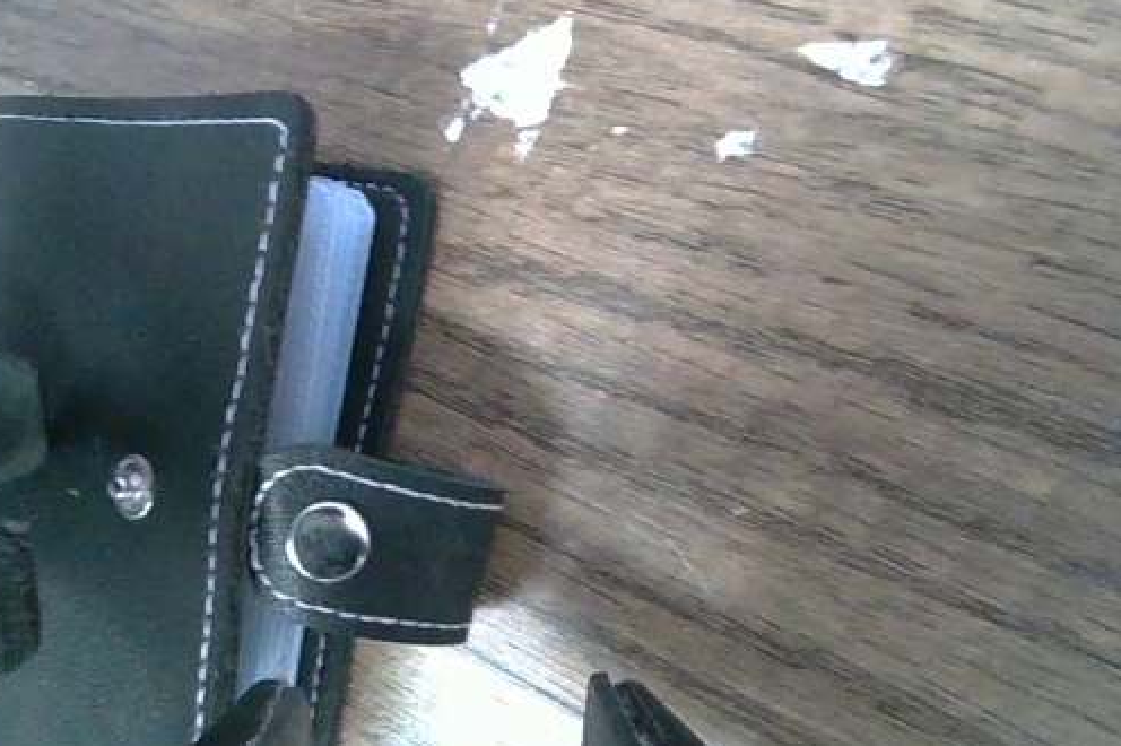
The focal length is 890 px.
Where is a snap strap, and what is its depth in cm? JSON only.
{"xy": [369, 545], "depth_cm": 10.7}
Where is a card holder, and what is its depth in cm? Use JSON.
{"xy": [136, 222], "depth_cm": 11.4}
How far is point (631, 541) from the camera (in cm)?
12.0
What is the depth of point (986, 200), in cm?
10.3
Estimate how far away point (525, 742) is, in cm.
12.7
